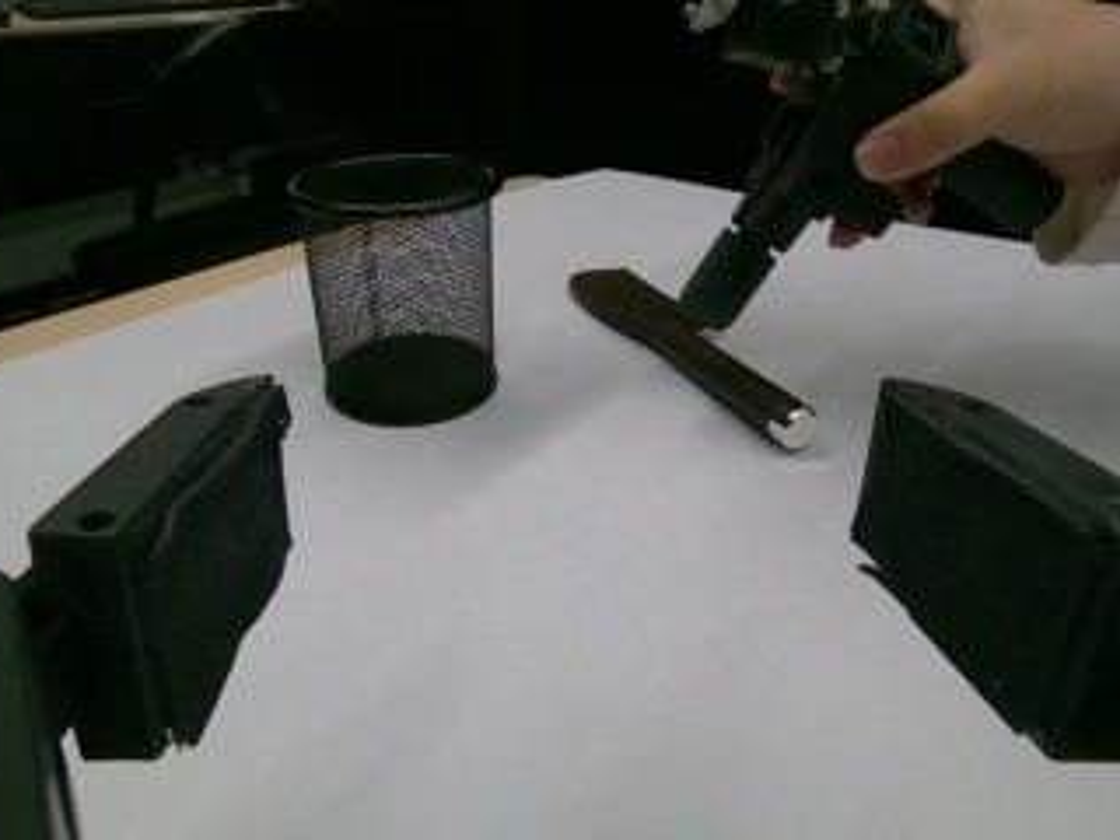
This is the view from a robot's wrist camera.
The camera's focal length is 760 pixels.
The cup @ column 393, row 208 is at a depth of 284mm.
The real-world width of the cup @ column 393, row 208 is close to 76mm.
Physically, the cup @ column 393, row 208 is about 125mm in length.
